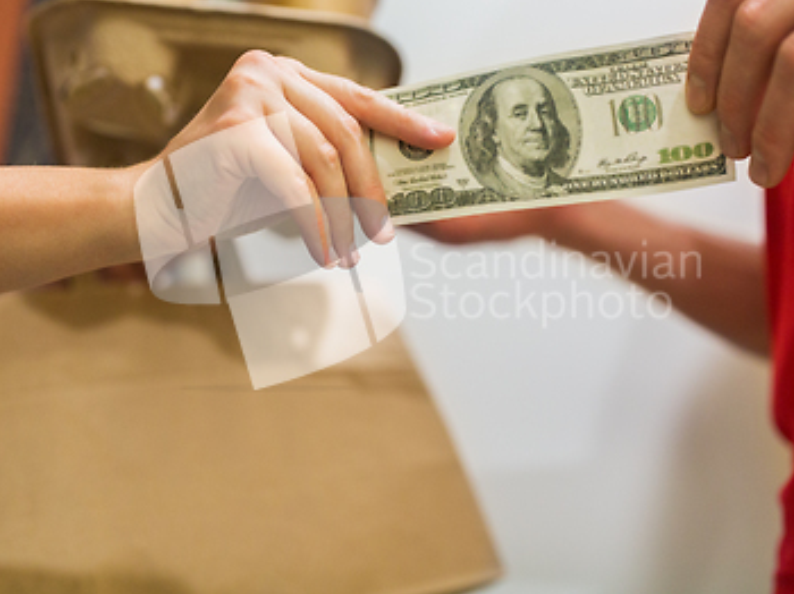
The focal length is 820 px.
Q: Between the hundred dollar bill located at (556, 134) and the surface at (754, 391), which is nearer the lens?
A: hundred dollar bill located at (556, 134)
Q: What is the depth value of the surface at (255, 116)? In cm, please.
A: 31.9
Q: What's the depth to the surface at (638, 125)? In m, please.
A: 0.350
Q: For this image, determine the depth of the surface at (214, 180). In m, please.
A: 0.322
